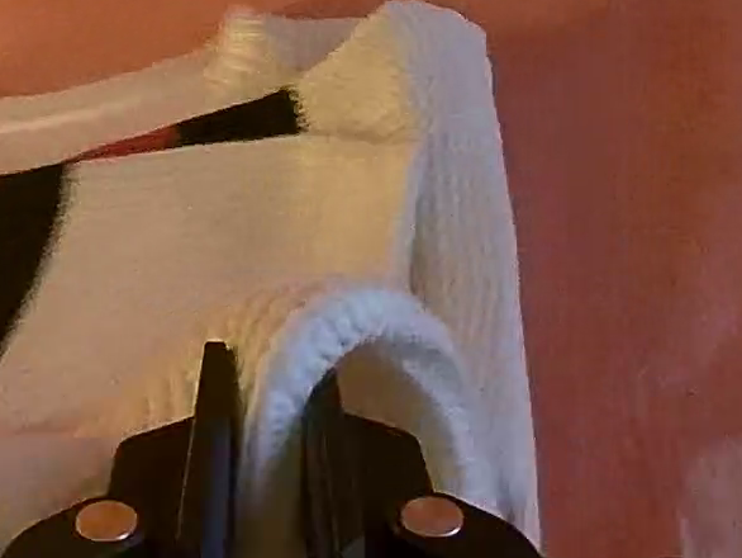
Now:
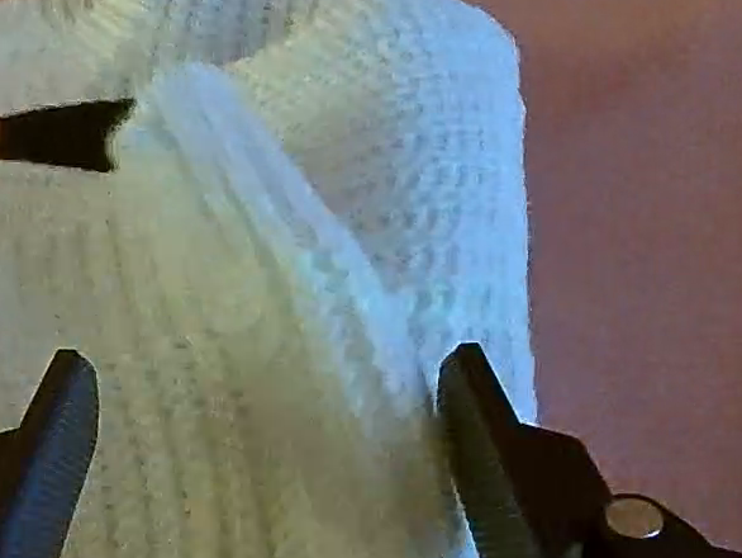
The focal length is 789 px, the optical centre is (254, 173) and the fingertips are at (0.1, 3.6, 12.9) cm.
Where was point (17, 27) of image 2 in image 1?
[167, 79]
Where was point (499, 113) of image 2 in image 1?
[476, 81]
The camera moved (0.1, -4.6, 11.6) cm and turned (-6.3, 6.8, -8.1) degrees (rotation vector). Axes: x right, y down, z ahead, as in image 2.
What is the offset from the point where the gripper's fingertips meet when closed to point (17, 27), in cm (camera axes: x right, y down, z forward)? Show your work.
Match in image 1: (167, 79)
Lens distortion: too large to triangulate
Depth by eye ≈ 24.7 cm
Right of the camera ≈ -7.8 cm
Down from the camera ≈ -4.8 cm
From the fingertips = (right, down, depth) - fingertips = (-7.8, -4.8, 24.7) - (0.1, 3.6, 12.9) = (-7.9, -8.4, 11.8) cm
Is that point where the fingertips would close? no
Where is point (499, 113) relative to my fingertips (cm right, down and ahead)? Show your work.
Match in image 1: (476, 81)
Lens distortion: small
With the camera's turn undone = (476, 81) rotated by (6.3, -6.8, 8.1) degrees = (397, 21)
Parallax in x = 397 - 499 = -102 px
Pixels from centre = 397 - 254 = 143 px
Depth = (focal length * move right - pixels from centre * move ahead) / parallax = (789 * 0.1 - 143 * 11.6) / (-102) = (78.9 - 1658.8) / (-102) = -1579.9 / (-102) = 15.5 cm
Right of the camera ≈ 5.0 cm
Down from the camera ≈ -1.2 cm
From the fingertips = (right, down, depth) - fingertips = (5.0, -1.2, 15.5) - (0.1, 3.6, 12.9) = (4.9, -4.8, 2.6) cm
Is that point where the fingertips would close? no
